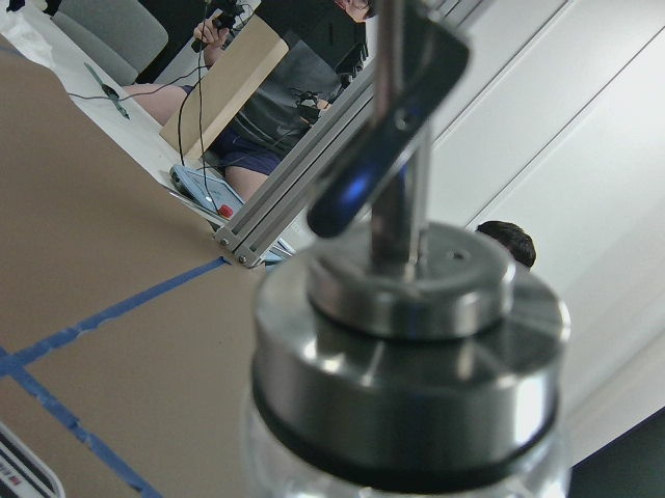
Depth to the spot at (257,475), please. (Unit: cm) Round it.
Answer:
Maybe 15 cm.
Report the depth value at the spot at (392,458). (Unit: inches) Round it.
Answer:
I'd say 5 in.
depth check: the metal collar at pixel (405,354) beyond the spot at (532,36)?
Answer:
No
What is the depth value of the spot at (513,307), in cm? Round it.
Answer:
That's 15 cm.
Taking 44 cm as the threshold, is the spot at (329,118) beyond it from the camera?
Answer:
Yes
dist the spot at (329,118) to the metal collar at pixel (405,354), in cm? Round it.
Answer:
Straight line: 50 cm.
